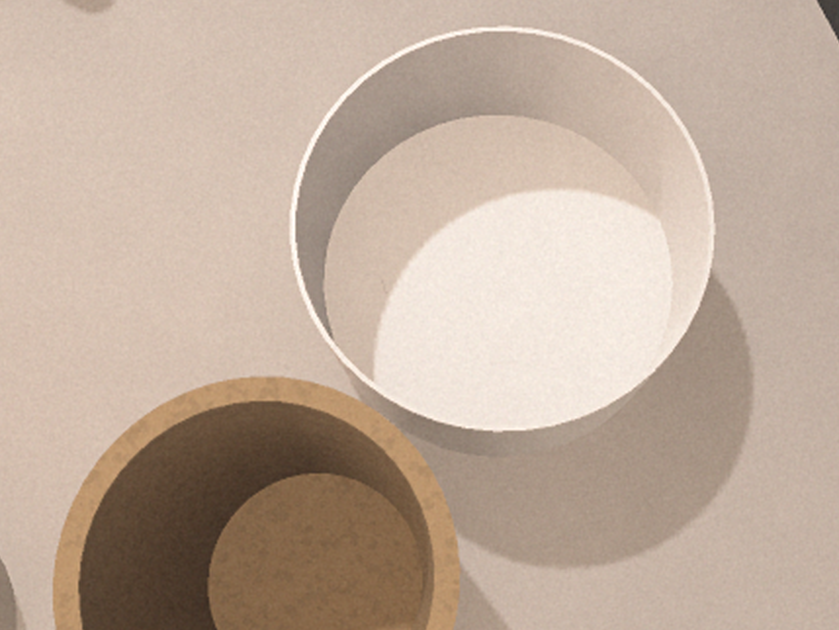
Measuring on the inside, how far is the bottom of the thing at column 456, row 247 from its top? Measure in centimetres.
4
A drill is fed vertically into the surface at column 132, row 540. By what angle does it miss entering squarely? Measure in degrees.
86
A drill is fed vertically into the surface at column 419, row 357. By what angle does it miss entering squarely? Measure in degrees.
0
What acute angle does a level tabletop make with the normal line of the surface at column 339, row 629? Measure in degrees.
90
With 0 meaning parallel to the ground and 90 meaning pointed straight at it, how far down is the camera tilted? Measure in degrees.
76
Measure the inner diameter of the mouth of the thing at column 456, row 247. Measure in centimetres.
9
